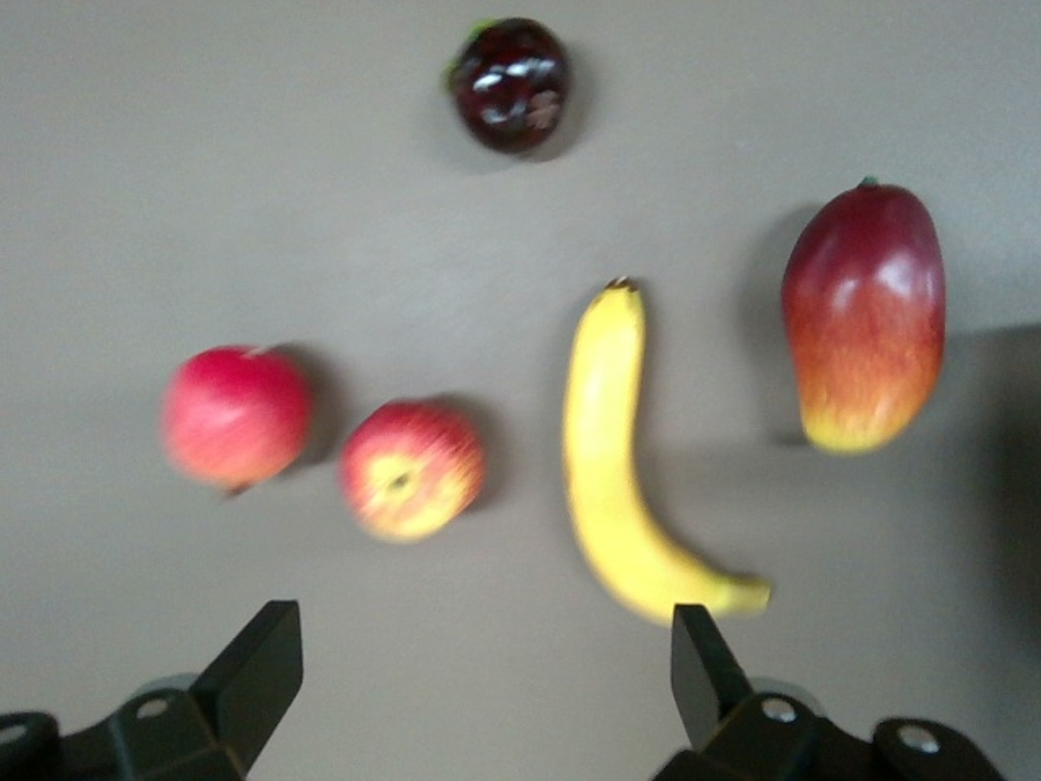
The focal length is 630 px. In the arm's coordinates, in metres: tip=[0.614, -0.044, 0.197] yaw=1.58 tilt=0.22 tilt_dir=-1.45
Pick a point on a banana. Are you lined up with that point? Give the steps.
Banana: pixel (602, 466)
Where the gripper would land: (576, 480)
Offset right in the image ≈ 0.014 m
Offset up in the image ≈ 0.009 m
Image right, in the arm's axes = (cos(yaw), sin(yaw)) = (cos(1.58), sin(1.58)) = (-0.009, 1.000)
Image up, in the arm's axes = (-sin(yaw), cos(yaw)) = (-1.000, -0.009)
Move = offset right · image right + offset up · image up = 0.014 · (-0.009, 1.000) + 0.009 · (-1.000, -0.009) = (-0.009, 0.014) m
New position = tip + move = (0.614, -0.044) + (-0.009, 0.014) = (0.605, -0.030) m
Length of the move = √((-0.009)² + 0.014²) = 0.017 m
Lined up (within 0.02 m)? 0.017 < 0.02, so yes
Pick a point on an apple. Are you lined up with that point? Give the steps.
Apple: pixel (410, 469)
Where the gripper would land: (576, 480)
Offset right in the image ≈ -0.079 m
Offset up in the image ≈ 0.010 m
Image right, in the arm's axes = (cos(yaw), sin(yaw)) = (cos(1.58), sin(1.58)) = (-0.009, 1.000)
Image up, in the arm's axes = (-sin(yaw), cos(yaw)) = (-1.000, -0.009)
Move = offset right · image right + offset up · image up = -0.079 · (-0.009, 1.000) + 0.010 · (-1.000, -0.009) = (-0.009, -0.079) m
New position = tip + move = (0.614, -0.044) + (-0.009, -0.079) = (0.605, -0.123) m
Length of the move = √((-0.009)² + (-0.079)²) = 0.080 m
Lined up (within 0.02 m)? 0.080 ≥ 0.02, so no
